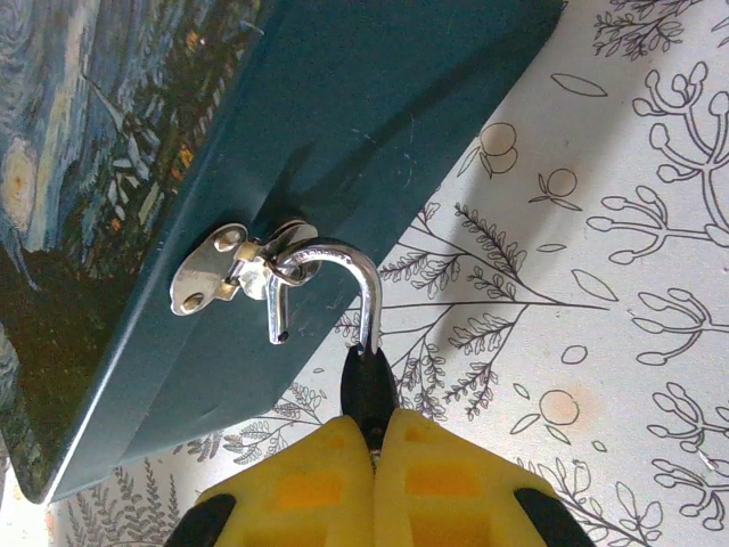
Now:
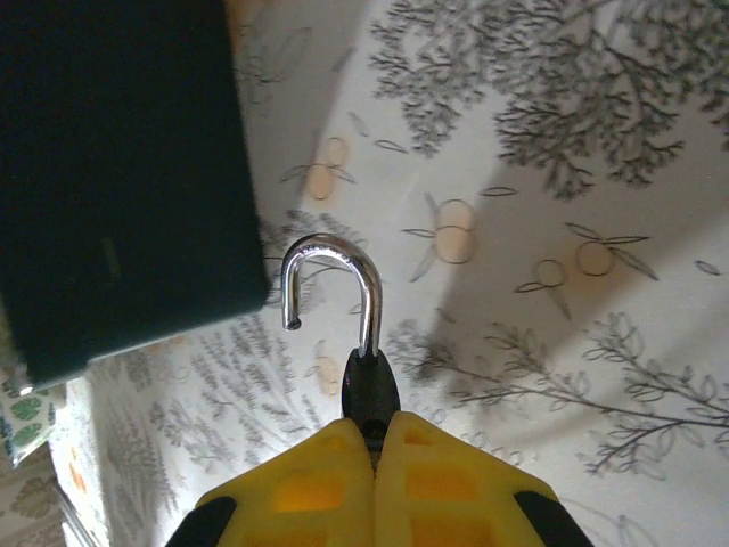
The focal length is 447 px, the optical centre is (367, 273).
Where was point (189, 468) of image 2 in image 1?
hidden
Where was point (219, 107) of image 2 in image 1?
out of view
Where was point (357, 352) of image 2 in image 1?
on the gripper
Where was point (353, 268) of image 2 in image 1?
moved
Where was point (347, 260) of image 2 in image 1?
moved
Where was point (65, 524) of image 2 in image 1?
out of view
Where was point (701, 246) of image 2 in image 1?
out of view
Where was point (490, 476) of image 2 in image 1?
on the gripper
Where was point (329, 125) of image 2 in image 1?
out of view
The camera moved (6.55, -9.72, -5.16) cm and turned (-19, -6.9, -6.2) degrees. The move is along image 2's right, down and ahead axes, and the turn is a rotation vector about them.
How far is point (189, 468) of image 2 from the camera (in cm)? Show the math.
Same point in image 1: hidden, so can't triangulate
Estimated depth ≈ 25.6 cm
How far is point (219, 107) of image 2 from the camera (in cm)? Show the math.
Same point in image 1: out of view, so can't triangulate
Estimated depth ≈ 14.2 cm
